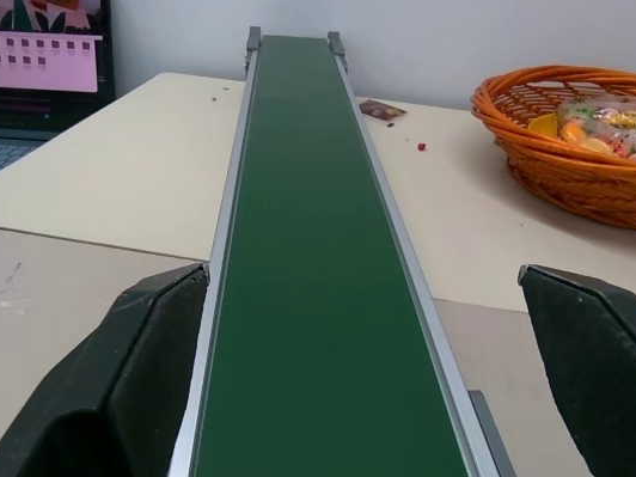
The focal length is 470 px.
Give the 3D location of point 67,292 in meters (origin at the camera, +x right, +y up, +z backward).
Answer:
(-0.144, -0.031, -0.269)

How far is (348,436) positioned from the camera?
135mm

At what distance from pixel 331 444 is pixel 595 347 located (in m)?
0.083

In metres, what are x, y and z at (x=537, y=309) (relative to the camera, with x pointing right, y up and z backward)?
(0.045, -0.014, -0.095)

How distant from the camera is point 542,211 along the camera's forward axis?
39.6cm

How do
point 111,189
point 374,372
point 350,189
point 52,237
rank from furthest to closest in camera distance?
point 111,189
point 52,237
point 350,189
point 374,372

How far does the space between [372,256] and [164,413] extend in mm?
148

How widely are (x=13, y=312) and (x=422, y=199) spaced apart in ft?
0.983

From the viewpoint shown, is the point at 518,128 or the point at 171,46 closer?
the point at 518,128

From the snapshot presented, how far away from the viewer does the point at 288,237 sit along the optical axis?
22.0 centimetres

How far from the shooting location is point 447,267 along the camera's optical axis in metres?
0.318

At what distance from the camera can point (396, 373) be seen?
0.157m

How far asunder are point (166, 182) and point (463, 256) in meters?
0.240

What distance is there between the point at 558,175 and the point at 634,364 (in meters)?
0.338

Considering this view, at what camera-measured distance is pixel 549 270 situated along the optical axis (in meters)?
0.092

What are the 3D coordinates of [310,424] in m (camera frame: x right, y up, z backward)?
(-0.002, -0.056, -0.138)

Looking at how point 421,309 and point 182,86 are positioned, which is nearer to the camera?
point 421,309

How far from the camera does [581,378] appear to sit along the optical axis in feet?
0.256

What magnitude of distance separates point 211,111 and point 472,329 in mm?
382

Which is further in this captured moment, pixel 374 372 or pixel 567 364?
pixel 374 372

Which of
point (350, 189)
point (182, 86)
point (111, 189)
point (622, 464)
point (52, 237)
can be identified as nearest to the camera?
point (622, 464)

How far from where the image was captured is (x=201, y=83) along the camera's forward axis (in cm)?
60.7

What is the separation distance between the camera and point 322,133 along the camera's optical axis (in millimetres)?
328
